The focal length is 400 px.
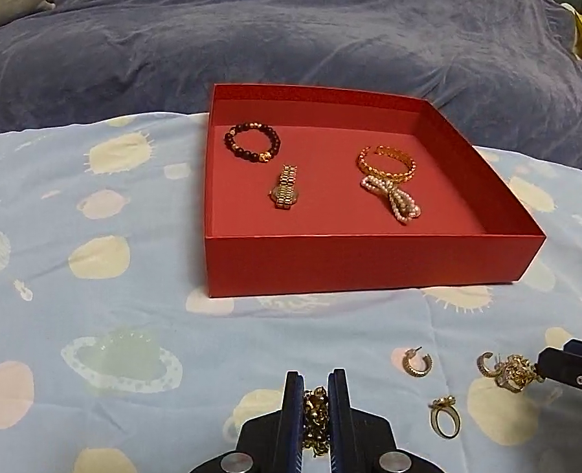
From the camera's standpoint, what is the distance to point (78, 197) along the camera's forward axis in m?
0.30

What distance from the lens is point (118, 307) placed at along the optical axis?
0.742 ft

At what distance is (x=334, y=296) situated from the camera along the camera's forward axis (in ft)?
0.83

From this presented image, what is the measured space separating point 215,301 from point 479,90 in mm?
883

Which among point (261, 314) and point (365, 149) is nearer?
point (261, 314)

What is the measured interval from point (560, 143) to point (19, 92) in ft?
4.48

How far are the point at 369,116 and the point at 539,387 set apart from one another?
327 millimetres

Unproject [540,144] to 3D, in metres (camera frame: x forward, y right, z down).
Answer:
(0.914, 0.663, -0.269)

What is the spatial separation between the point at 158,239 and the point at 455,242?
0.20 meters

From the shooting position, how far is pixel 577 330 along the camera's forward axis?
0.26m

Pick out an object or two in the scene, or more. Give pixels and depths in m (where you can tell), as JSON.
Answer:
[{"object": "dark bead bracelet", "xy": [252, 144]}, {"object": "gold chain", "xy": [315, 421]}, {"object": "gold bangle", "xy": [386, 164]}, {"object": "red tray", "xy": [369, 266], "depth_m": 0.245}, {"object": "gold watch", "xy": [286, 186], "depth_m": 0.330}]

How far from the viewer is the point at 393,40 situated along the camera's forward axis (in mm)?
858

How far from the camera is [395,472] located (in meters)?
0.07

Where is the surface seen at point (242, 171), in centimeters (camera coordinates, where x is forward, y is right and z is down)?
(35.2, -4.3, -5.8)

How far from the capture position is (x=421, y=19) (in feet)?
3.39

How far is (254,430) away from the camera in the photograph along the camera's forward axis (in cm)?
9.0

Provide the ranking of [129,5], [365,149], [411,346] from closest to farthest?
[411,346]
[365,149]
[129,5]

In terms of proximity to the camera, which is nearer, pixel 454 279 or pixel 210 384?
pixel 210 384
